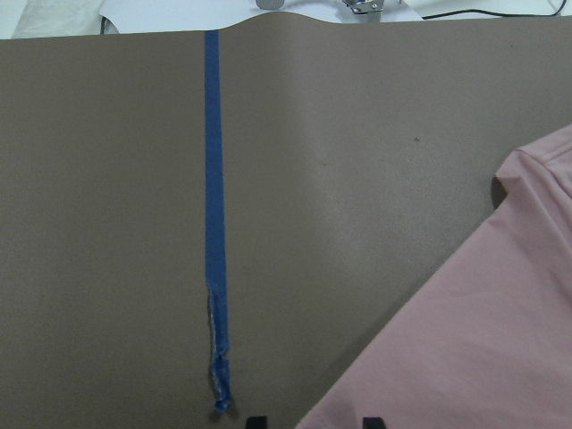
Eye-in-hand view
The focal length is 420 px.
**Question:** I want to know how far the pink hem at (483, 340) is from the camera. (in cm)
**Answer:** 18.6 centimeters

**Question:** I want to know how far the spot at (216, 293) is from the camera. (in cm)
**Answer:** 19.5 centimeters

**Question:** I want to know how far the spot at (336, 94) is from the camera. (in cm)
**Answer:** 26.8 centimeters

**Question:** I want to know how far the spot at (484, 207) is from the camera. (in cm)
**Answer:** 22.5 centimeters

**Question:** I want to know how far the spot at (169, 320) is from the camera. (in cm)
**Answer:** 18.8 centimeters

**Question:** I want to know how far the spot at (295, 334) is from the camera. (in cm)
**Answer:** 18.6 centimeters

